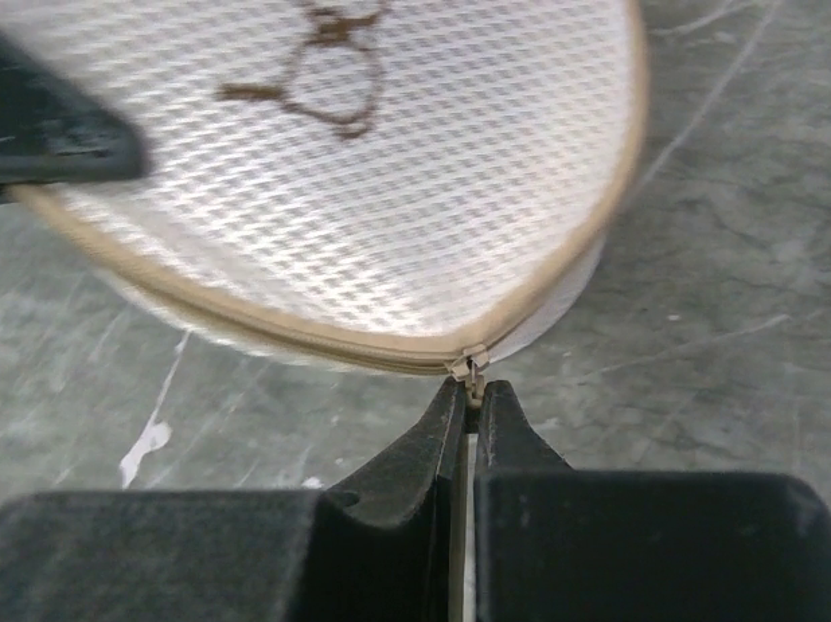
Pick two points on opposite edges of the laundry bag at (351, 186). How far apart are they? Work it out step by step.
Physical size ≈ 13.9 cm
Edge pixels: (23, 186), (625, 186)
Apparent size = 625 − 23 = 602 px
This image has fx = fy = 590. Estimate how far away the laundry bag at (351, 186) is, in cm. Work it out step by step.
Distance = focal length × physical size / apparent size = 590 × 13.9 / 602 = 13.6 cm
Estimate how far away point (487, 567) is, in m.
0.031
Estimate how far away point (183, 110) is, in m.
0.136
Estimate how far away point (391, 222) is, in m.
0.138
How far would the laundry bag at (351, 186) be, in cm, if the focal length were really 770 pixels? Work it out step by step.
Distance = focal length × physical size / apparent size = 770 × 13.9 / 602 = 17.8 cm
